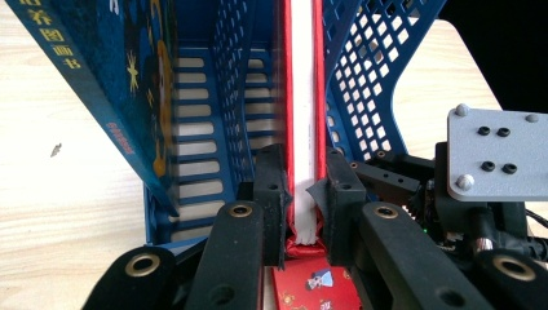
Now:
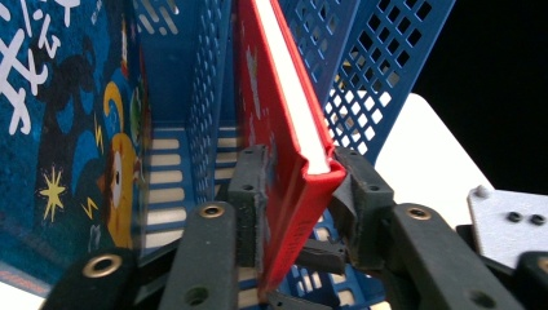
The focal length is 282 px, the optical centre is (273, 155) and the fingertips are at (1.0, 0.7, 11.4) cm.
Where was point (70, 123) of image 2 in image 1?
[135, 16]
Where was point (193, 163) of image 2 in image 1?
[218, 81]
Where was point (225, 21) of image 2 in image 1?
out of view
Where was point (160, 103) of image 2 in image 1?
[186, 20]
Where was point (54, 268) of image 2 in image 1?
[137, 134]
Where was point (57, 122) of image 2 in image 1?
[129, 11]
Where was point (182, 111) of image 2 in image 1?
[207, 30]
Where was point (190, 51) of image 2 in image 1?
out of view
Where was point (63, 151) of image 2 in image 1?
[134, 40]
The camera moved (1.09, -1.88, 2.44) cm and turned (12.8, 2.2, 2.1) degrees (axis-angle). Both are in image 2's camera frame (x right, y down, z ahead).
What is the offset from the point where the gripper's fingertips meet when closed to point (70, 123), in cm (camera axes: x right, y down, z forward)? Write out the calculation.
Same point in image 1: (135, 16)
Lens distortion: small
With the camera's turn undone = (135, 16) rotated by (-12.8, -2.2, -2.1) degrees = (129, 91)
Parallax in x = 129 − 70 = 59 px
Pixels from centre = 129 − 273 = -144 px
Depth = (focal length × move right − pixels from centre × move ahead) ÷ parallax = (282 × 1.09 − (-144) × 2.44) ÷ 59 = (307.38 − (-351.36)) ÷ 59 = 658.74 ÷ 59 = 11.2 cm
Right of the camera = (x − centre x) × depth ÷ focal length = (70 − 273) × 11.2 ÷ 282 = -8.1 cm
Down from the camera = (y − centre y) × depth ÷ focal length = (123 − 155) × 11.2 ÷ 282 = -1.3 cm
From the fingertips = (right, down, depth) − fingertips = (-8.1, -1.3, 11.2) − (1.0, 0.7, 11.4) = (-9.1, -2.0, -0.2) cm
Between the fingers? no
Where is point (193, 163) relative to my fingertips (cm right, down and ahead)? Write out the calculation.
Same point in image 1: (218, 81)
Lens distortion: small
With the camera's turn undone = (218, 81) rotated by (-12.8, -2.2, -2.1) degrees = (207, 147)
Parallax in y = 147 − 163 = -16 px
Pixels from centre = 147 − 155 = -8 px
Depth = (focal length × move down − pixels from centre × move ahead) ÷ parallax = (282 × (-1.88) − (-8) × 2.44) ÷ (-16) = (-530.16 − (-19.52)) ÷ (-16) = -510.64 ÷ (-16) = 31.9 cm
Right of the camera = (x − centre x) × depth ÷ focal length = (193 − 273) × 31.9 ÷ 282 = -9.0 cm
Down from the camera = (y − centre y) × depth ÷ focal length = (163 − 155) × 31.9 ÷ 282 = 0.9 cm
From the fingertips = (right, down, depth) − fingertips = (-9.0, 0.9, 31.9) − (1.0, 0.7, 11.4) = (-10.0, 0.2, 20.5) cm
Between the fingers? no
